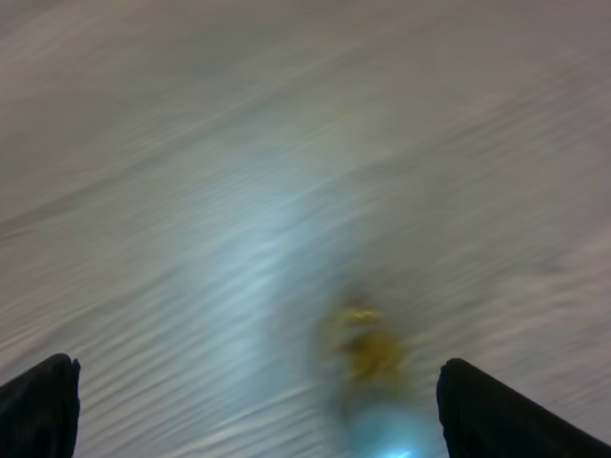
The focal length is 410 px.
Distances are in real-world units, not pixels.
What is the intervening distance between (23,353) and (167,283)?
0.426ft

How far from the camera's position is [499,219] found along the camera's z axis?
0.308m

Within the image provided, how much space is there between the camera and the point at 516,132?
0.314 m

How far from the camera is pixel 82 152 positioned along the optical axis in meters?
0.320

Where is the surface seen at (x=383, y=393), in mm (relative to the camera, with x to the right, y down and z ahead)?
(54, 116, 297)

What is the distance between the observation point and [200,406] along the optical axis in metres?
0.299

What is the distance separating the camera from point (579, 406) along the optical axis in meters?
0.294

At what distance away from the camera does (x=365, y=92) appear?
0.319 meters

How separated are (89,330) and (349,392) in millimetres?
202

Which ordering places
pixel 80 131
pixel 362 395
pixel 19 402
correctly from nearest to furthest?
pixel 19 402, pixel 362 395, pixel 80 131

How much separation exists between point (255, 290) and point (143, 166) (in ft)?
0.436

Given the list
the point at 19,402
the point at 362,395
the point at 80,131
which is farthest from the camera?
the point at 80,131

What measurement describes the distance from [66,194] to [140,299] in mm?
107

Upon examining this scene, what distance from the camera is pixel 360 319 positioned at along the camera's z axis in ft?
0.992

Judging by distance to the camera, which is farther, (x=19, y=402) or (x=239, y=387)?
(x=239, y=387)

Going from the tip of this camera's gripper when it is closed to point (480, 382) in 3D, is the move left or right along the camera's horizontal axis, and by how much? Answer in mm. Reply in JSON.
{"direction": "right", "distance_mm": 42}

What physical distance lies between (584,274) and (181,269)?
28.8 cm

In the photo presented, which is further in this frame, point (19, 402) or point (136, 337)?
point (136, 337)

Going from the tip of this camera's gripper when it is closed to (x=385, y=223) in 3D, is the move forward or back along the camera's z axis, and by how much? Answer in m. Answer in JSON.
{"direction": "forward", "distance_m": 0.214}

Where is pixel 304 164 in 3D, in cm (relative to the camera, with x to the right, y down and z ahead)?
(-0.1, -4.9, 31.5)

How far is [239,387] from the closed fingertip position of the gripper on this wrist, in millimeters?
224

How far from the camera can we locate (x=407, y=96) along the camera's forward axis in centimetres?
31.8

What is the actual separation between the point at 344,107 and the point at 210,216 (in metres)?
0.132

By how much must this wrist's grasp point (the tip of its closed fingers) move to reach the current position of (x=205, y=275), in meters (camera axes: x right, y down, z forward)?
(-0.067, 0.001, 0.214)

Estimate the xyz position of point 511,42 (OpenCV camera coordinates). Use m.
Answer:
(0.153, -0.140, 0.321)

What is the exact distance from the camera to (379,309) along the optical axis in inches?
11.93
